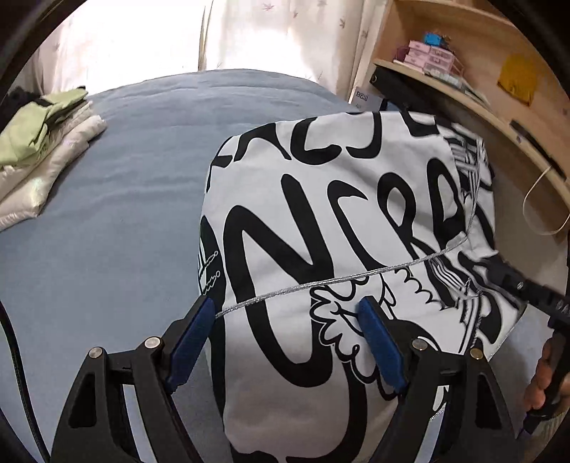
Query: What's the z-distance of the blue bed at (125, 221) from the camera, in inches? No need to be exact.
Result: ~8 inches
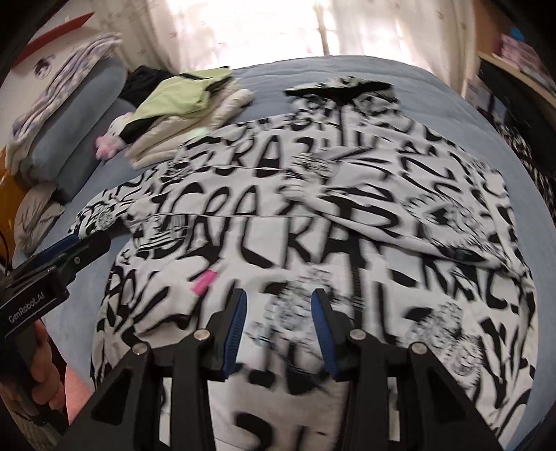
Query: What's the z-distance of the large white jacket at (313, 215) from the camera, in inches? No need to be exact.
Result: ~11 inches
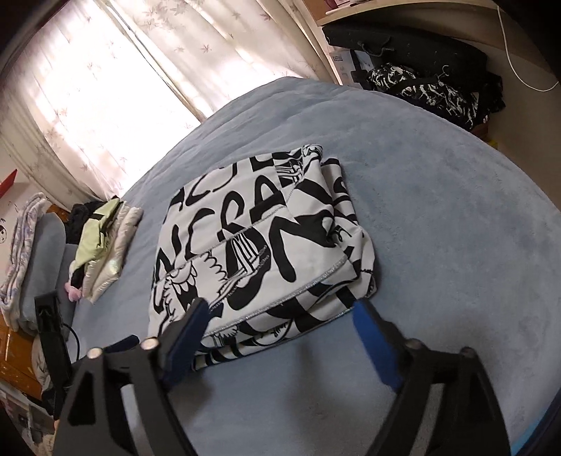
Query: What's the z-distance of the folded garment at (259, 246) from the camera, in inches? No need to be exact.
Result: ~9 inches
